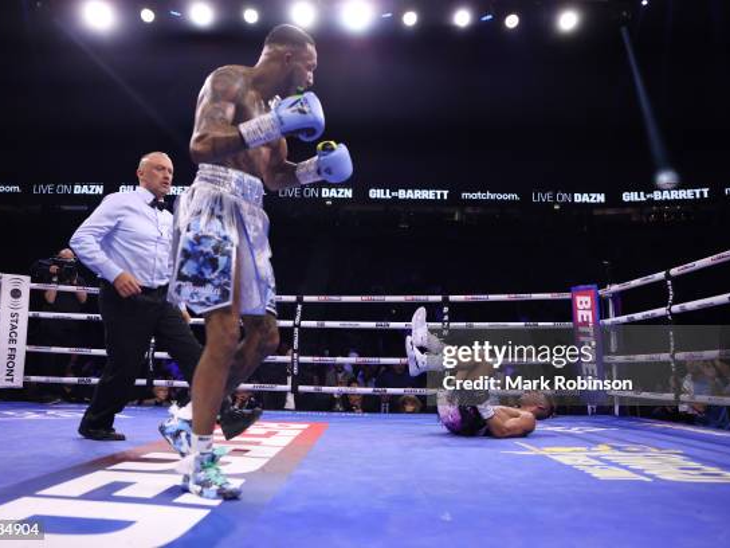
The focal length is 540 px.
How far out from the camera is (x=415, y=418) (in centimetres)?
467

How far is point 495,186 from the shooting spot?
11527 mm

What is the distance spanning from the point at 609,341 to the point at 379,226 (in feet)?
23.7

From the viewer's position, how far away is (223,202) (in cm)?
165

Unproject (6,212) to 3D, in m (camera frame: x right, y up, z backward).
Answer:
(-7.27, 1.24, -10.71)

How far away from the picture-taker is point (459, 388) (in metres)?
3.11

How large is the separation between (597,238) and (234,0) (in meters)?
8.73

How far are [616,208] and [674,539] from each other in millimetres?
11756

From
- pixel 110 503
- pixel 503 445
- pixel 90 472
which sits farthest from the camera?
pixel 503 445

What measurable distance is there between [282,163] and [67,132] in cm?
1028

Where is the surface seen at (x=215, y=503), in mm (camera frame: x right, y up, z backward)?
(-381, -582, -1359)

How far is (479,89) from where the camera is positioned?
9164mm

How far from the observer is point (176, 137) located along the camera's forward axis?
10.4 meters

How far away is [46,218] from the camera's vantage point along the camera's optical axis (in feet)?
35.1

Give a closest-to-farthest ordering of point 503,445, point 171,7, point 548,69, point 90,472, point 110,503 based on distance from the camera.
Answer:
point 110,503, point 90,472, point 503,445, point 171,7, point 548,69

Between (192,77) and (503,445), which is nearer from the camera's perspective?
(503,445)

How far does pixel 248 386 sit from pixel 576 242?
355 inches

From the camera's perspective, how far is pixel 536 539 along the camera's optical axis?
44.4 inches

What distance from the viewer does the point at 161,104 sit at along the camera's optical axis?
9.51 meters

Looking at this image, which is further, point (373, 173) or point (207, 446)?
point (373, 173)

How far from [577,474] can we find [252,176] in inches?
59.5

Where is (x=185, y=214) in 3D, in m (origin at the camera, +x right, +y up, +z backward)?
(-0.55, 0.18, -1.65)

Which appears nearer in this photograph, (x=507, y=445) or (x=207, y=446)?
(x=207, y=446)
